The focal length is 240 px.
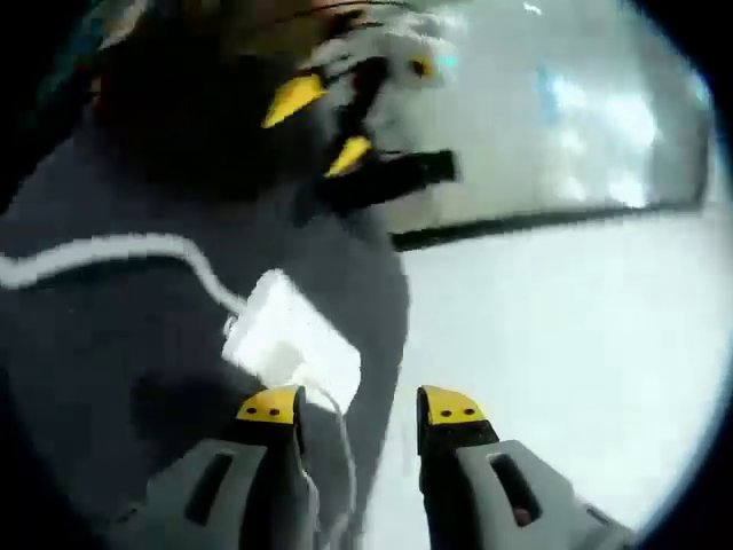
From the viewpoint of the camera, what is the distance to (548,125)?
451 mm

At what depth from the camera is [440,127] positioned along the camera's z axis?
58.3 centimetres

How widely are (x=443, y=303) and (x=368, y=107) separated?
548 millimetres

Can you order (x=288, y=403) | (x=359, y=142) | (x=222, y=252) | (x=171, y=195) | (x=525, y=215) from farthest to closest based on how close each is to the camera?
(x=525, y=215)
(x=359, y=142)
(x=222, y=252)
(x=171, y=195)
(x=288, y=403)

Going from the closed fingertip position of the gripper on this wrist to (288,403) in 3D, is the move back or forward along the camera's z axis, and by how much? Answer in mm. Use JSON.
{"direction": "back", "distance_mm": 43}

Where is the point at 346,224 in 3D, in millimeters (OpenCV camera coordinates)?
(-37, -101, 469)

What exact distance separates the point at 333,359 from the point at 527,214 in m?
0.79

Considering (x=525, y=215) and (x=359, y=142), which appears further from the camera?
(x=525, y=215)

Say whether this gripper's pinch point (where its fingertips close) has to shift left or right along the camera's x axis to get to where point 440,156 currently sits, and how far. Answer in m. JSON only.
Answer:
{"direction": "right", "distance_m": 0.100}

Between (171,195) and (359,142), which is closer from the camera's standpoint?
(171,195)

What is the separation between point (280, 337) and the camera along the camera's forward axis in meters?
0.23

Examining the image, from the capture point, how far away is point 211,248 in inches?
8.23

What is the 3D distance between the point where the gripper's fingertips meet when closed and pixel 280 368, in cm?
14.8

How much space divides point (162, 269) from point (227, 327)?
8.8cm

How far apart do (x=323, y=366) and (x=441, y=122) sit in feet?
2.23

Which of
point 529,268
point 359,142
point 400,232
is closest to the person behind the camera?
point 359,142

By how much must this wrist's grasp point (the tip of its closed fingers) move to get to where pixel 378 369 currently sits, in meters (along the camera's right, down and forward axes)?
(0.017, 0.143, 0.356)

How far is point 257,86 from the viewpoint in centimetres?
27.3

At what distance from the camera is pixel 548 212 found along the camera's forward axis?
647 millimetres

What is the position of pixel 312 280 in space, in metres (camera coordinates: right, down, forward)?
(-0.078, 0.007, 0.351)

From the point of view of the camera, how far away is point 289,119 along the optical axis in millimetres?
345

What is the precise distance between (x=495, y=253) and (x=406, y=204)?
13.67 inches

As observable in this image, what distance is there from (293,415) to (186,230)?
0.666 ft

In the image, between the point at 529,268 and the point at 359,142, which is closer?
the point at 359,142

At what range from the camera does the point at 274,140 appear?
1.001 ft

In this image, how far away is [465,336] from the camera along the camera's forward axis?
21.63 inches

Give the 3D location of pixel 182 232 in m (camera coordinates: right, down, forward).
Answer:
(-0.173, -0.041, 0.180)
